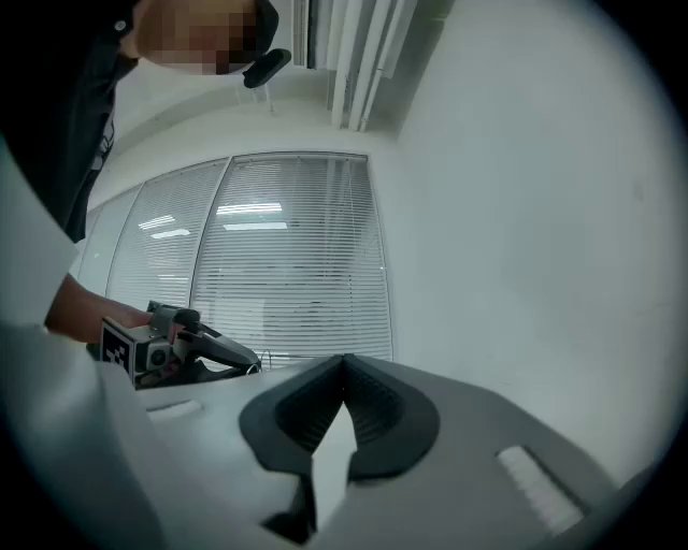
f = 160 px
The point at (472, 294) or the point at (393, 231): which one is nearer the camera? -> The point at (472, 294).
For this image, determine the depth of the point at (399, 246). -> Roughly 803 mm.
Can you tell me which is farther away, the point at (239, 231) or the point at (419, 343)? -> The point at (239, 231).
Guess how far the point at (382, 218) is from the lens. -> Roughly 847 mm.
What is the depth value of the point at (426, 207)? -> Roughly 690 mm.
